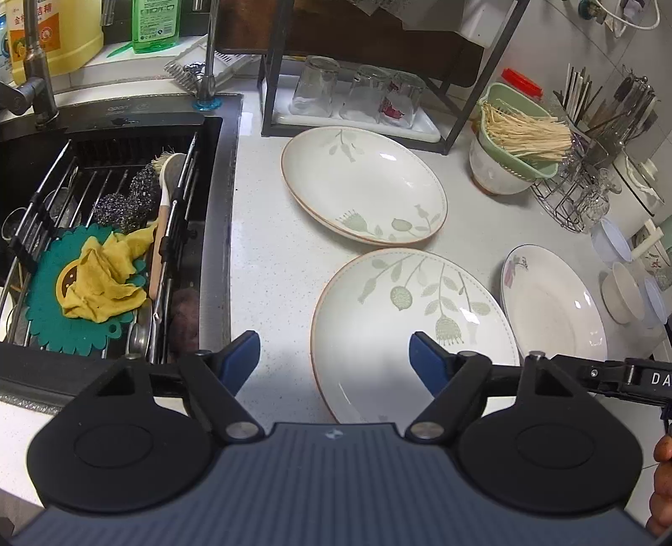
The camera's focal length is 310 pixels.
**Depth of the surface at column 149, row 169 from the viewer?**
32.8 centimetres

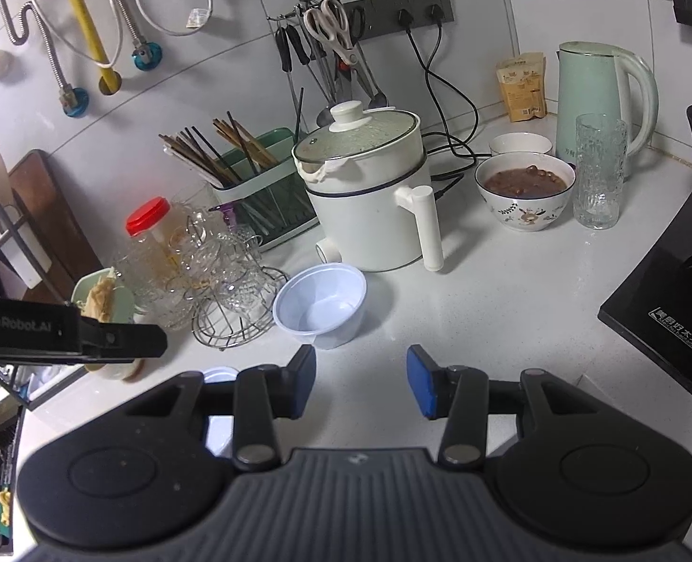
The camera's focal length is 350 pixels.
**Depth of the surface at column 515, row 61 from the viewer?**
67.1 centimetres

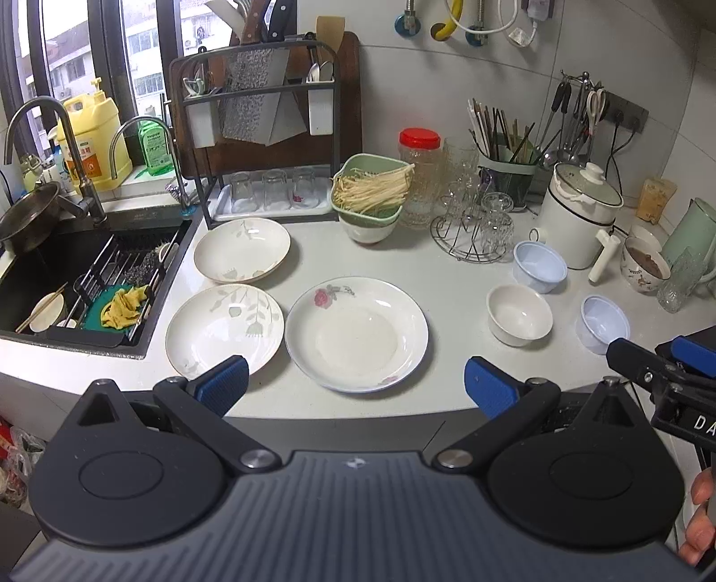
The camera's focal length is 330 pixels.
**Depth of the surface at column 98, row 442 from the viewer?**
5.1 centimetres

